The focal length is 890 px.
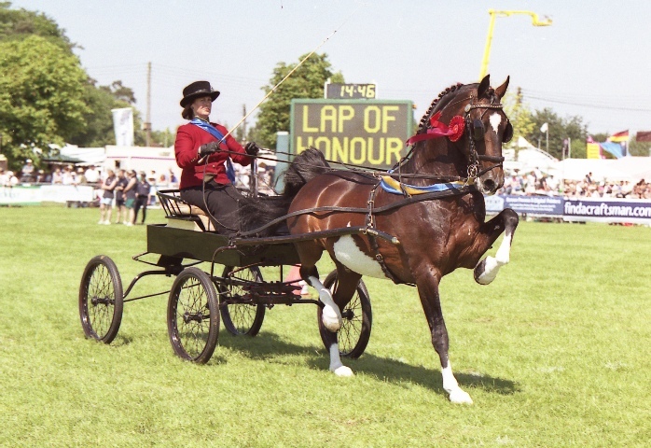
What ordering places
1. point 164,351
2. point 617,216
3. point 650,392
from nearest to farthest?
point 650,392 < point 164,351 < point 617,216

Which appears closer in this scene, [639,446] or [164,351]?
[639,446]

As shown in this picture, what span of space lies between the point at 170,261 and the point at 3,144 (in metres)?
45.8

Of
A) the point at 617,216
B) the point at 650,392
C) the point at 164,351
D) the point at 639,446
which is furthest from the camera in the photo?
the point at 617,216

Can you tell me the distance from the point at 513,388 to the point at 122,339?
423 cm

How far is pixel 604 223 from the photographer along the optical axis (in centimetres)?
3534

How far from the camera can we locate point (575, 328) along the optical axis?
10.7 m

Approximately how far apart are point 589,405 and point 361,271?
2.13m

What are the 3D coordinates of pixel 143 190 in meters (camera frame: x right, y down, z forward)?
(-5.87, -1.07, 28.83)

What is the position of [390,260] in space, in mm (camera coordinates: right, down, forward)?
(523, 297, 7219)

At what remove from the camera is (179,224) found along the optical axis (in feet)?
29.9

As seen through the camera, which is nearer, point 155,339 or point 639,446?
point 639,446

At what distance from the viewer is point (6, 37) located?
7594 centimetres

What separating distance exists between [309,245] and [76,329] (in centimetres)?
327

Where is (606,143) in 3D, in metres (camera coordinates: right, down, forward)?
(20.17, -5.79, 64.19)

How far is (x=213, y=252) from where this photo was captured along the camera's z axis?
27.8 ft

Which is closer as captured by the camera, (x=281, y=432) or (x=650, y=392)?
(x=281, y=432)

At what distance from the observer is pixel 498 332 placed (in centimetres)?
1028

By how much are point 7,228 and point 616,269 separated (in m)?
16.9

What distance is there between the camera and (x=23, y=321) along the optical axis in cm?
1033

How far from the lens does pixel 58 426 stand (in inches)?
238

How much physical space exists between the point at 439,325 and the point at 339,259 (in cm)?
125

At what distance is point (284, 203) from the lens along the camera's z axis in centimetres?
870
